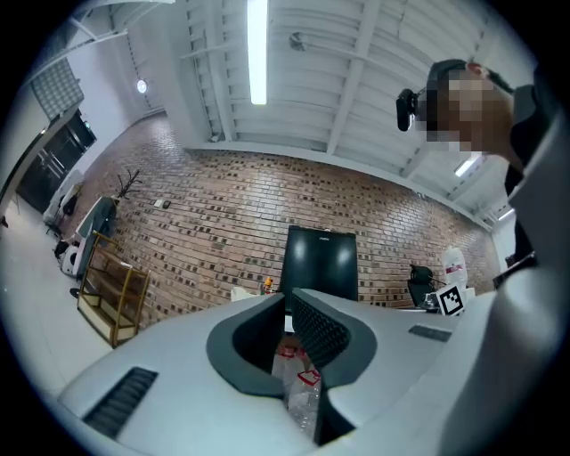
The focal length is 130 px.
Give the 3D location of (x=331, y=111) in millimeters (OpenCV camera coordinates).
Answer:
(605, -1537, 1420)

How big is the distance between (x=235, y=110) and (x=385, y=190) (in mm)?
2446

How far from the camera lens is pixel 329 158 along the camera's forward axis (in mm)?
1770

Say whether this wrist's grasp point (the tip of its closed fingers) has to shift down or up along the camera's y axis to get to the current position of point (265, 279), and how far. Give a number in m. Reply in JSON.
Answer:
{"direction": "down", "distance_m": 0.359}

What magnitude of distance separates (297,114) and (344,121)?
63.4 cm

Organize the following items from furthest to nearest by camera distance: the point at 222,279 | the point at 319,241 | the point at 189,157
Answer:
1. the point at 189,157
2. the point at 222,279
3. the point at 319,241

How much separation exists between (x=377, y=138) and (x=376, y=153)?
0.275 metres

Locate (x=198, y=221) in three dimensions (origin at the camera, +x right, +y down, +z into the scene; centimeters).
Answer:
(-85.2, -5.2, 116.4)

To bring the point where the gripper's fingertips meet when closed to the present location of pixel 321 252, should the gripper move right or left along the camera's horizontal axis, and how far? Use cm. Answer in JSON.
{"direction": "right", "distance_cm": 18.8}

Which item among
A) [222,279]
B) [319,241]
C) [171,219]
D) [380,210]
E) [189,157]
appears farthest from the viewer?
[189,157]

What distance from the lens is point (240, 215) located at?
1236 millimetres

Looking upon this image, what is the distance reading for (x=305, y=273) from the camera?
667 millimetres

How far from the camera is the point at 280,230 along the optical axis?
3.957 feet

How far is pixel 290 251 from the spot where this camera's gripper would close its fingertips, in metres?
0.620

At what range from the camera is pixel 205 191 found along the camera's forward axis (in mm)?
1332

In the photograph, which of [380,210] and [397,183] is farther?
[397,183]

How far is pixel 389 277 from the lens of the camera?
1065 mm

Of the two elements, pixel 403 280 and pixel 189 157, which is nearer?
pixel 403 280

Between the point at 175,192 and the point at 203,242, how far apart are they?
2.671ft

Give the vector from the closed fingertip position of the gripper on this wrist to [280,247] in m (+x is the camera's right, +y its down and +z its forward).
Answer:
(-0.054, 0.122, 1.025)

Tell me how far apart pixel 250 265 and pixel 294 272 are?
19.74 inches

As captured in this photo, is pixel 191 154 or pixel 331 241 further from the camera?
pixel 191 154

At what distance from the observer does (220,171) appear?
4.870 feet

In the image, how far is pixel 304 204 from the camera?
53.48 inches

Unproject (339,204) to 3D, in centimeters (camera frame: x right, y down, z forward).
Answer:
(58.2, -24.4, 140.0)

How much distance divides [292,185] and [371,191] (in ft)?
3.448

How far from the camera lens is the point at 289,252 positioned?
723 mm
